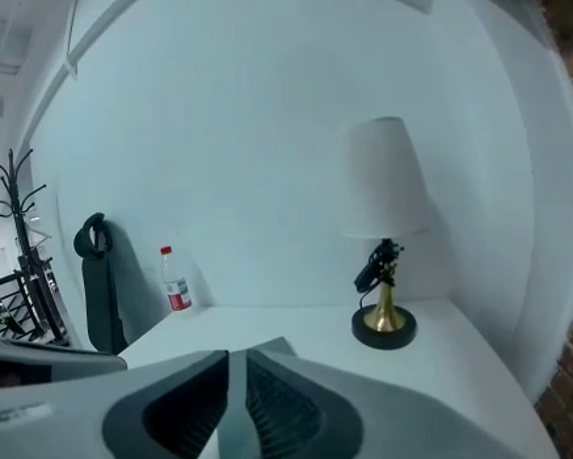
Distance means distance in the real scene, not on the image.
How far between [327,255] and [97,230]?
35.34 inches

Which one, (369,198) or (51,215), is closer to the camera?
(369,198)

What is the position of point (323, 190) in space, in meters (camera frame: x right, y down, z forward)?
(0.086, -0.090, 0.473)

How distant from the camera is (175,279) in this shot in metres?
0.489

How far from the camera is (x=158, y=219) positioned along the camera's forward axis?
22.85 inches

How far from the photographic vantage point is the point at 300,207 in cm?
48.9

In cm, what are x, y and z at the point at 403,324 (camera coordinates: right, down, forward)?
(23.5, 17.5, 35.3)

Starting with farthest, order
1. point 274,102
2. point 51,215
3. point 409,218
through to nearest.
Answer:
1. point 51,215
2. point 274,102
3. point 409,218

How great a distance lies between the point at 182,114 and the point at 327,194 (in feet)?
1.558

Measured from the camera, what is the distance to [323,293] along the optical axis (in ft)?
1.669

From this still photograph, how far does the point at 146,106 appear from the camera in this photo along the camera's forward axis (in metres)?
0.523

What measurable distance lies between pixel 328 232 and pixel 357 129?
0.811ft

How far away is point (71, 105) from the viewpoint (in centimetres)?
60.0

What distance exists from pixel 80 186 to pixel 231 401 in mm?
1145

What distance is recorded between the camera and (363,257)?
0.476 metres

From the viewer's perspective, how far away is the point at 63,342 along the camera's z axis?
50.0 centimetres

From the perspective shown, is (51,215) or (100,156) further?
(51,215)

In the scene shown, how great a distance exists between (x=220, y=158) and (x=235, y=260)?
11.37 inches

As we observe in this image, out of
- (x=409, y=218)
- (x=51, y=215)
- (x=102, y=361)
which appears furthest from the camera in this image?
(x=51, y=215)

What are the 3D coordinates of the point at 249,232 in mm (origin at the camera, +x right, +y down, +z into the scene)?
(-96, 8, 524)

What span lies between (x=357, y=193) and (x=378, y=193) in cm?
3.3

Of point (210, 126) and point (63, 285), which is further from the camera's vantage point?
point (63, 285)

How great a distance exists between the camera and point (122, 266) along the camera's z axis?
65.5cm
